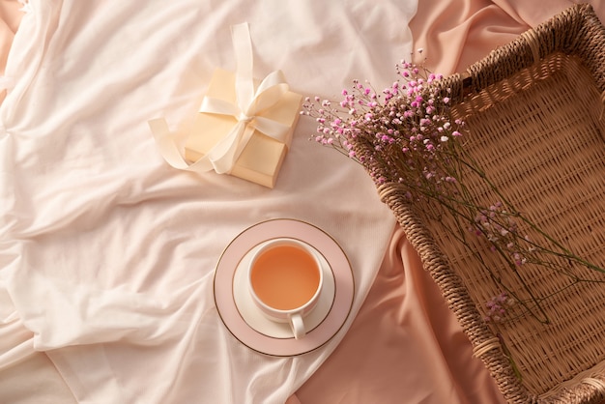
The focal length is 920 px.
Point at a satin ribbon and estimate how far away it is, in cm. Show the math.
Location: (236, 110)
Edge pixels: (187, 168), (273, 72)
Size in the image = √((273 - 187)² + (168 - 72)²) = 129 px
True size ≈ 14.0 cm
Depth = focal length × true size / size in the image = 920 × 14.0 / 129 = 99.8 cm
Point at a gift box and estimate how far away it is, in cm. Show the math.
Location: (237, 122)
Edge pixels: (190, 170), (281, 73)
Size in the image = √((281 - 190)² + (170 - 73)²) = 133 px
True size ≈ 14.5 cm
Depth = focal length × true size / size in the image = 920 × 14.5 / 133 = 100.3 cm
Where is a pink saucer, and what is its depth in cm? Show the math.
Location: (274, 331)
Edge pixels: (215, 296), (354, 284)
Size in the image = √((354 - 215)² + (296 - 284)²) = 140 px
True size ≈ 14.7 cm
Depth = focal length × true size / size in the image = 920 × 14.7 / 140 = 96.6 cm
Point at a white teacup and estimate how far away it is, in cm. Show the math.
Location: (286, 281)
Edge pixels: (279, 239), (295, 337)
Size in the image = √((295 - 279)² + (337 - 239)²) = 99 px
True size ≈ 10.2 cm
Depth = focal length × true size / size in the image = 920 × 10.2 / 99 = 94.8 cm
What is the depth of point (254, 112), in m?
1.00
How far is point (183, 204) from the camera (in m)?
1.02
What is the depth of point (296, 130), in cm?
104.4
